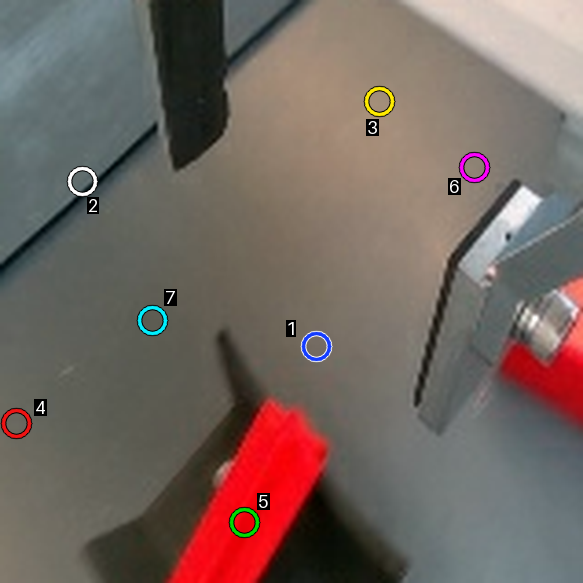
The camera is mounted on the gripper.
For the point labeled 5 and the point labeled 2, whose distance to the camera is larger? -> the point labeled 2
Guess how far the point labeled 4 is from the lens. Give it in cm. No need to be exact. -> roughly 34cm
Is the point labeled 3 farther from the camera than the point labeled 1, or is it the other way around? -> the point labeled 3
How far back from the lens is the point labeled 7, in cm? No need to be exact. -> roughly 37cm
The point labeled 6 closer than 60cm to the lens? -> yes
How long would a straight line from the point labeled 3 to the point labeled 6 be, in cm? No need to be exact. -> roughly 8cm
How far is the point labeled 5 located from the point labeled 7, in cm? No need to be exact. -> roughly 15cm
